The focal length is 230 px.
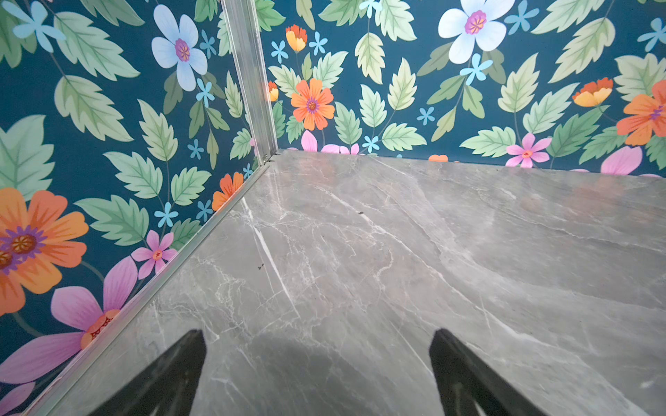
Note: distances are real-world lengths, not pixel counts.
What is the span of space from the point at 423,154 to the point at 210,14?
0.403m

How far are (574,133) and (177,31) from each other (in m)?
0.576

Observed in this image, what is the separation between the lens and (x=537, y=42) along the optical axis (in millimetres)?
310

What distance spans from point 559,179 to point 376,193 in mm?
280

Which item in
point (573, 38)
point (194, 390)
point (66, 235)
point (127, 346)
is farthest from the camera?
point (573, 38)

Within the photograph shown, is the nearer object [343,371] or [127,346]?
[343,371]

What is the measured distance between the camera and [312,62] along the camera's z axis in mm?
410

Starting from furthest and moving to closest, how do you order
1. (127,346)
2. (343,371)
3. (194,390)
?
1. (127,346)
2. (343,371)
3. (194,390)

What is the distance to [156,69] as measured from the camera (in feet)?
0.919

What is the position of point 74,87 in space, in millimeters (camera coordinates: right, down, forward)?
(-227, -107, 215)

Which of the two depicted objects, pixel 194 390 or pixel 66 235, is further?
pixel 66 235

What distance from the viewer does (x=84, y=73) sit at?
0.220 m

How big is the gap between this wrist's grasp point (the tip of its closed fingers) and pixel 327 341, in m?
0.111

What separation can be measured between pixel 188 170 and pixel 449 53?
1.367 ft

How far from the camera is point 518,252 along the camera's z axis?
24.8cm

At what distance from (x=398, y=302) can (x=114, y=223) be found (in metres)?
0.312

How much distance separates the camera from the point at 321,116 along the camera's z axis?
1.496 ft

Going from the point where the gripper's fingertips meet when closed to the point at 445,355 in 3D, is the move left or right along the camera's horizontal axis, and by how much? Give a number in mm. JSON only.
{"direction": "right", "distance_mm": 47}

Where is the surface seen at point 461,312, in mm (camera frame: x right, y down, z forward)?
(125, 83, 203)

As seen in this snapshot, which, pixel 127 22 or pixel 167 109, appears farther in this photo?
pixel 167 109

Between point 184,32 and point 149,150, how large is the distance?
6.13 inches

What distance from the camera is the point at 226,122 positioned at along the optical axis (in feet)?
1.292

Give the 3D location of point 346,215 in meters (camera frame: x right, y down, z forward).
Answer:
(0.036, 0.006, 0.313)

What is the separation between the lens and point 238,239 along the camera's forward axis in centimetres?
29.4

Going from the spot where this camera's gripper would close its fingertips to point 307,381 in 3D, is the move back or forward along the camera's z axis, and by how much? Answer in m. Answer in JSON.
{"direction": "forward", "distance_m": 0.078}

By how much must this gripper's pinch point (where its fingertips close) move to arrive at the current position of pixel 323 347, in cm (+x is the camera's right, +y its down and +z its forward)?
(0.4, 5.3, 9.5)

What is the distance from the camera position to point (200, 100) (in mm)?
342
